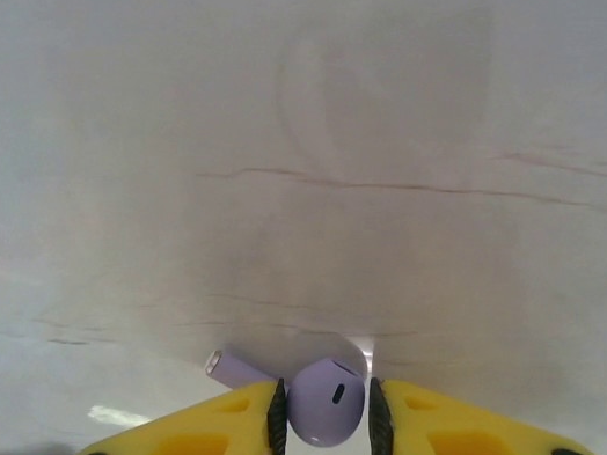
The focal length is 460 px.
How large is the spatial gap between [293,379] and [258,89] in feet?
0.197

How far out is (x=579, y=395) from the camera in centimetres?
8.7

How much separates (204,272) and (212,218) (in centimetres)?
1.2

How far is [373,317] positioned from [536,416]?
0.039 m

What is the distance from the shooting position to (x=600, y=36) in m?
0.068

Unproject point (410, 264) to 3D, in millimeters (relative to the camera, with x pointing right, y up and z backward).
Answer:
(20, -7, -85)

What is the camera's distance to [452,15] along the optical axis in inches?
2.80

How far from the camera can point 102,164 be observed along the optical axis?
0.091m

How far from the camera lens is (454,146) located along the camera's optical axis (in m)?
0.077

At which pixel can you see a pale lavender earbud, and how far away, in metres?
[328,402], 0.088 metres

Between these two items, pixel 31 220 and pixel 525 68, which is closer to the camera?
pixel 525 68

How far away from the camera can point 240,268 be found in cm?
9.2

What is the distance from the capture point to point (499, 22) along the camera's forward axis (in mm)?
70

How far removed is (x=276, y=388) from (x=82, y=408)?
5.8cm

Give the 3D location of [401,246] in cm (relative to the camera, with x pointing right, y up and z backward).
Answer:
(1.8, -0.3, -8.4)

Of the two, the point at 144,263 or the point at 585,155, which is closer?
the point at 585,155

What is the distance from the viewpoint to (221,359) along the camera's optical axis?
99 millimetres
